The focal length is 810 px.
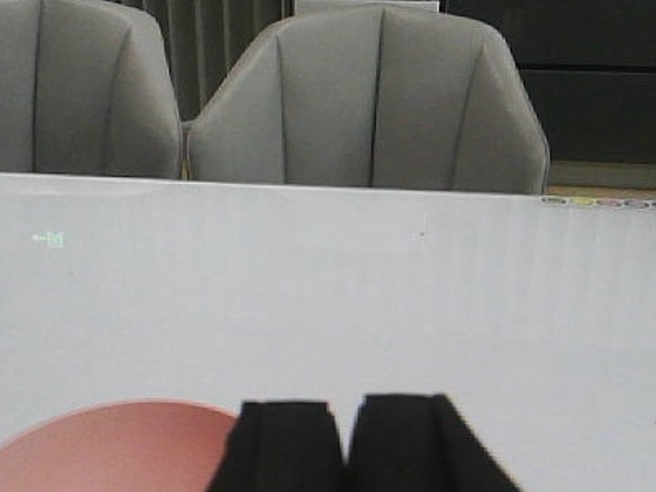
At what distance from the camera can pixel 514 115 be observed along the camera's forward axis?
104.6 cm

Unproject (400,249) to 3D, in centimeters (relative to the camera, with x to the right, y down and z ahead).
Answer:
(6.5, 0.3, 72.9)

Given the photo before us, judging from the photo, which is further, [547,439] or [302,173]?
[302,173]

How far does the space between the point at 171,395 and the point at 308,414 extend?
0.412m

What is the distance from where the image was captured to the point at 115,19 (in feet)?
3.884

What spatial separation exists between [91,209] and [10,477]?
0.492 meters

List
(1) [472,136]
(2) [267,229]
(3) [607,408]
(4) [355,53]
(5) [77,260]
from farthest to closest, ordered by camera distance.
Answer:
1. (4) [355,53]
2. (1) [472,136]
3. (2) [267,229]
4. (5) [77,260]
5. (3) [607,408]

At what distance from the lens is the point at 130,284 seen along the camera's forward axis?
25.73 inches

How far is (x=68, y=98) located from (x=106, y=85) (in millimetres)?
68

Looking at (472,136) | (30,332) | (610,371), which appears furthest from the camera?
(472,136)

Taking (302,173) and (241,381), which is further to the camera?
(302,173)

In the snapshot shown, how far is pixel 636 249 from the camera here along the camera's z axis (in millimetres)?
738

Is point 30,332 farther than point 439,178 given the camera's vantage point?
No

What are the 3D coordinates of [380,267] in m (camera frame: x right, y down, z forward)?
(0.044, 0.018, 0.694)

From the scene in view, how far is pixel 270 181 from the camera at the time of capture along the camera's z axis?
1150mm

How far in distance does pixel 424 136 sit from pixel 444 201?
30.3cm

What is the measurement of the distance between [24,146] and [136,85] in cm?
21.9

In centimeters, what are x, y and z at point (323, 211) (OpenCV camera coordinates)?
(-0.4, -3.5, 81.8)

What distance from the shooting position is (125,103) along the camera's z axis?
113.1 centimetres

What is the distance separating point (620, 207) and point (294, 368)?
0.459m

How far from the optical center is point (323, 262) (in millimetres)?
699

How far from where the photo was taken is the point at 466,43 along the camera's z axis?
112.5 centimetres

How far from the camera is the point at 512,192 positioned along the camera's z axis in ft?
3.425
